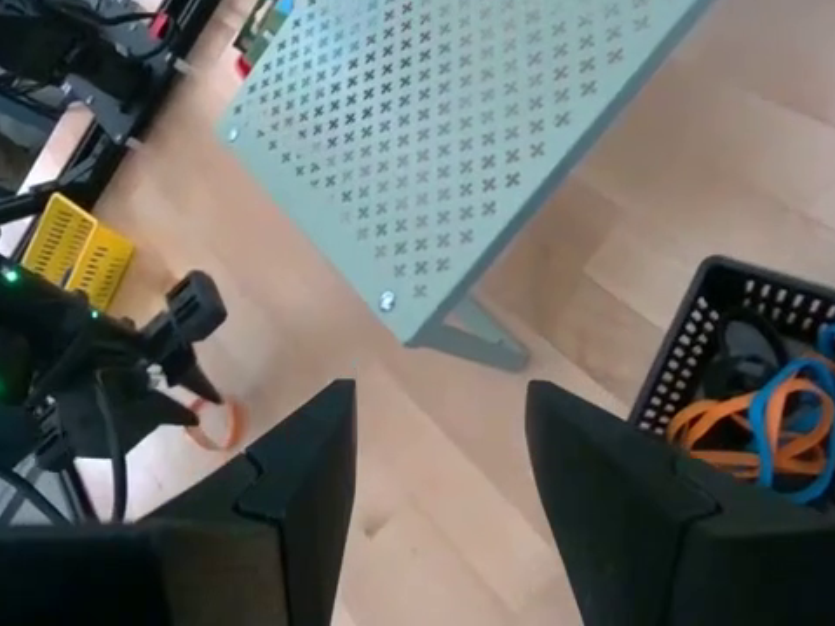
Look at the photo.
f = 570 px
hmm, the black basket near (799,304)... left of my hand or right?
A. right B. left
A. right
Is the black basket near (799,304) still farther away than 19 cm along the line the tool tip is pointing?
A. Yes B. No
B. No
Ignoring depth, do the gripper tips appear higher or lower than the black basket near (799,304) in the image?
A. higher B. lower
B. lower
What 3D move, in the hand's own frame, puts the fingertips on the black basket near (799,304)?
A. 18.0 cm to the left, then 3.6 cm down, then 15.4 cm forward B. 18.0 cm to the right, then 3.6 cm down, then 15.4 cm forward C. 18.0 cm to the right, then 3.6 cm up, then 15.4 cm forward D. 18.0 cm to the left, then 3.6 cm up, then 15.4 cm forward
B. 18.0 cm to the right, then 3.6 cm down, then 15.4 cm forward
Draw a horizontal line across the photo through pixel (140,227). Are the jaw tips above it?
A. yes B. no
B. no
